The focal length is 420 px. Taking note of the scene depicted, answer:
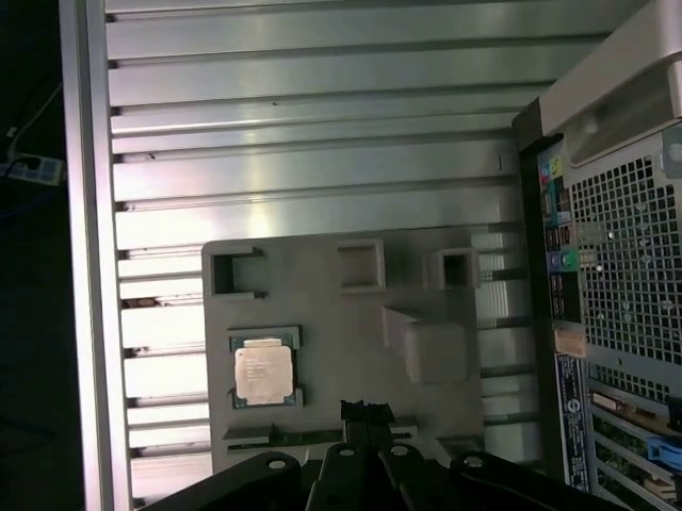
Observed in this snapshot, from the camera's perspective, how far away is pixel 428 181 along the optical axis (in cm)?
35.1

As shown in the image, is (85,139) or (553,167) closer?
(553,167)

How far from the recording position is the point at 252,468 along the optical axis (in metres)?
0.103

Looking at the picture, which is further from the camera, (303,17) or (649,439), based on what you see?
(303,17)

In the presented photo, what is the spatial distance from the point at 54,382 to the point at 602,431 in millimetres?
1286

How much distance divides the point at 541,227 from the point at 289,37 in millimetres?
259

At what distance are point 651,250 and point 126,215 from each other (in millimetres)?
363

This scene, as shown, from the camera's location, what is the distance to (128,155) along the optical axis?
34.5cm

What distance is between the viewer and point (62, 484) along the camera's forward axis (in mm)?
1128

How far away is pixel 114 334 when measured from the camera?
0.336 metres

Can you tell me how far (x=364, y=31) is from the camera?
35.3cm

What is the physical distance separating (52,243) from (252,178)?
106.3cm

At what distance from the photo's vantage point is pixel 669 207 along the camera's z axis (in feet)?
0.695

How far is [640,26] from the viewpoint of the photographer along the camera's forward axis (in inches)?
8.00

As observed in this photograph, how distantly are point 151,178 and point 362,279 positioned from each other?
191 millimetres

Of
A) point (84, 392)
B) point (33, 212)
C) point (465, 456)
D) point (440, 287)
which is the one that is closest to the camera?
point (465, 456)

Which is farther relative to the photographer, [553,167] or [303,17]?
[303,17]

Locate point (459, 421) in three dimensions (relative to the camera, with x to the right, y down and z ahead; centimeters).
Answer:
(9.6, 12.9, 33.8)

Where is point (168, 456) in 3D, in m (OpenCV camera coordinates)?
(-0.138, 0.157, 0.335)

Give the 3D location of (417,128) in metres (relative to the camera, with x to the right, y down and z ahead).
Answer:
(0.064, -0.111, 0.352)

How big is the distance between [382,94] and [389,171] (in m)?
0.067

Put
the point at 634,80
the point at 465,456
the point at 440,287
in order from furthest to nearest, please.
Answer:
the point at 440,287
the point at 634,80
the point at 465,456

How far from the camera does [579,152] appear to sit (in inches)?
11.11
